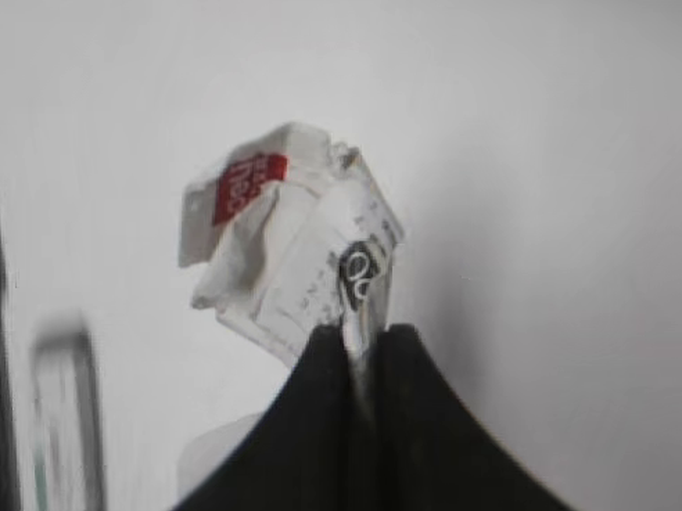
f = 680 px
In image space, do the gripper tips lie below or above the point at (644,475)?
Above
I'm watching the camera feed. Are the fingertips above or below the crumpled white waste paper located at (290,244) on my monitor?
Below
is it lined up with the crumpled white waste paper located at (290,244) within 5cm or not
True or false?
True
